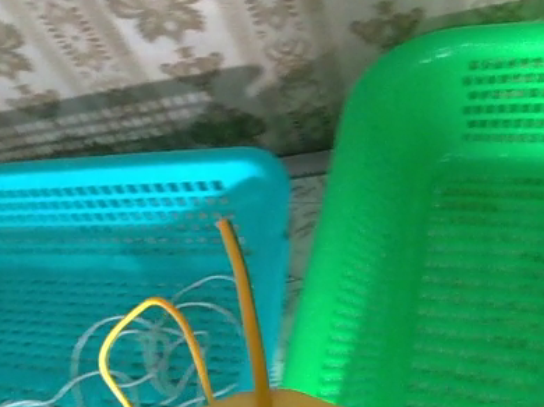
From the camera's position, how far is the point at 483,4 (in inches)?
13.86

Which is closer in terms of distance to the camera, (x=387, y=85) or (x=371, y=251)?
(x=371, y=251)

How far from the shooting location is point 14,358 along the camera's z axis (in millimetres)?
424

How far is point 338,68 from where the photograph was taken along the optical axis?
401 mm

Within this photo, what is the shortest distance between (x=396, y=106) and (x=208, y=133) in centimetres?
17.7

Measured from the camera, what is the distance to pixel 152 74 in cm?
41.1

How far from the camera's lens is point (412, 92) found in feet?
1.156

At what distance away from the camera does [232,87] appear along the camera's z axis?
420mm

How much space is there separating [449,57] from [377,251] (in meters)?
0.130

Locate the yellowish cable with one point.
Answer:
(244, 311)

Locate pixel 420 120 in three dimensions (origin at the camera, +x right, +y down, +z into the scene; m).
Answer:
(0.099, -0.055, 0.368)

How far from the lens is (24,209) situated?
417 millimetres

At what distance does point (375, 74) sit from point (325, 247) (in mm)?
125

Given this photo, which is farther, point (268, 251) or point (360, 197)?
point (360, 197)

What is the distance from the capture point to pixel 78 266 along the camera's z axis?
1.483 ft

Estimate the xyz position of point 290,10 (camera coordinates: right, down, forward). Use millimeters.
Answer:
(12, -127, 360)

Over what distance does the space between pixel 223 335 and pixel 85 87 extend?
220 mm

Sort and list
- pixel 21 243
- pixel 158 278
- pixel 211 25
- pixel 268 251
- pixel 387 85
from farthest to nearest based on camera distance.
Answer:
pixel 21 243 → pixel 158 278 → pixel 211 25 → pixel 387 85 → pixel 268 251
